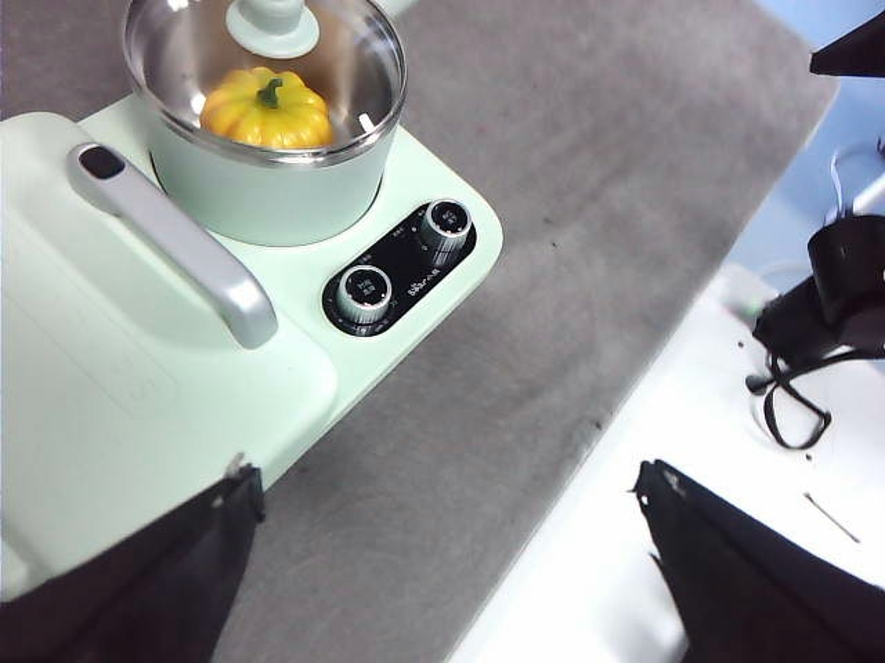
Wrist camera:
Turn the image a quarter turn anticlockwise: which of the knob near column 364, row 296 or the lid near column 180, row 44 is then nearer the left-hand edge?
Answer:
The lid
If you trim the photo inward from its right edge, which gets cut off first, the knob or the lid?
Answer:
The knob
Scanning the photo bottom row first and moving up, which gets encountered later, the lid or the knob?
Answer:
The lid
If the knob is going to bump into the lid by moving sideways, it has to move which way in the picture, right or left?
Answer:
Left
